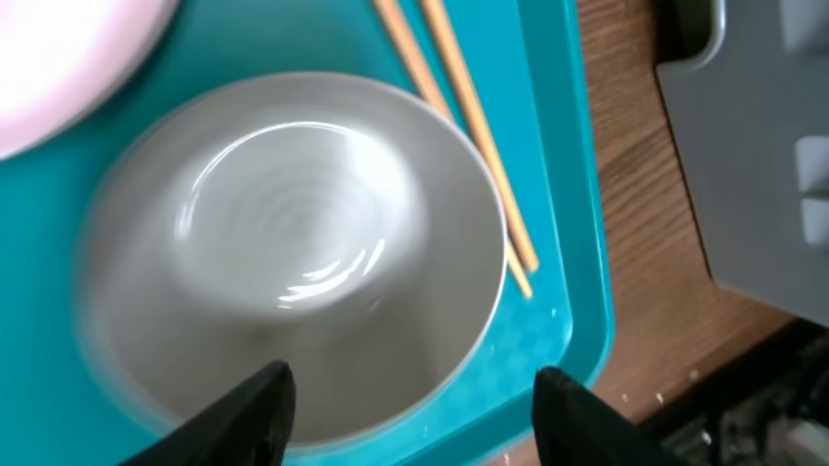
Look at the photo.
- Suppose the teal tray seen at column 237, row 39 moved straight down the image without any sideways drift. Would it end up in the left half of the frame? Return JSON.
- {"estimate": "yes"}
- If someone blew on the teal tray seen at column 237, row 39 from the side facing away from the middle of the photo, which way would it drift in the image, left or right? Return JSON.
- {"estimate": "right"}
